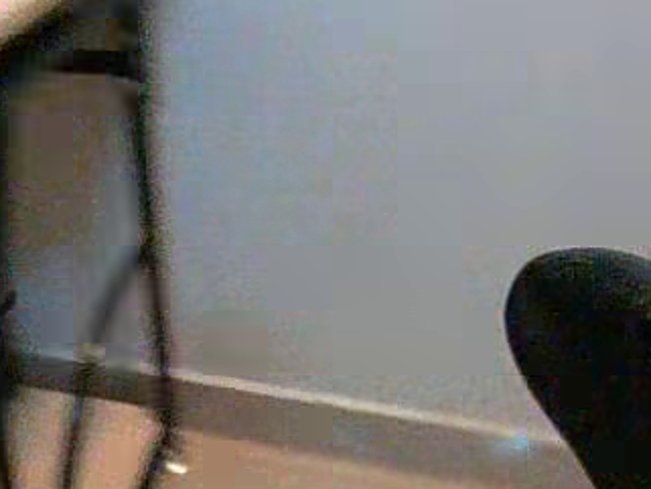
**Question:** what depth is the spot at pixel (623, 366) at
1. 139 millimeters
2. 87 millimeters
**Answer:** 2

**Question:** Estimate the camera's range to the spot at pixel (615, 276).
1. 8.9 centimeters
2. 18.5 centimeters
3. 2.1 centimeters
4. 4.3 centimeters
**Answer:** 1

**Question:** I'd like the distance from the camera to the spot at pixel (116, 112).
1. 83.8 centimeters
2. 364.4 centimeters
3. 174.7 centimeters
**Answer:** 1

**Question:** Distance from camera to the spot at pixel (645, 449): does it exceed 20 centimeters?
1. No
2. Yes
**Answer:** 1

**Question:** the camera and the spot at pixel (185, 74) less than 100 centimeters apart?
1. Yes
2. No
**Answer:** 1

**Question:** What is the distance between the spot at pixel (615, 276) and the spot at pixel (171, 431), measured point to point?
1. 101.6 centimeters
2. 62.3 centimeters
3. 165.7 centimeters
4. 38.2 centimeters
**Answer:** 1

